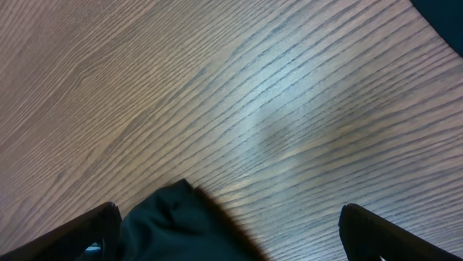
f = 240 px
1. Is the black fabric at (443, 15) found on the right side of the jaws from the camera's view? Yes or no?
Yes.
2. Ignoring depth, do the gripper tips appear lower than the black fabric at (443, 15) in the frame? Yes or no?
Yes.
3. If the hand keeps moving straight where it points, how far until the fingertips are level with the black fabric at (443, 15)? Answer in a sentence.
Depth-wise, along the approach, the black fabric at (443, 15) lies in front of the fingers by 130 millimetres.
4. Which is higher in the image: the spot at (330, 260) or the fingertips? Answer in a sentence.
In the image, the fingertips appear higher than the spot at (330, 260).
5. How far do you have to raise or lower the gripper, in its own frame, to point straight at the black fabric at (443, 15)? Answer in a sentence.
The TCP, moving up or down in the tool frame to center on the black fabric at (443, 15), needs to go 76 millimetres up.
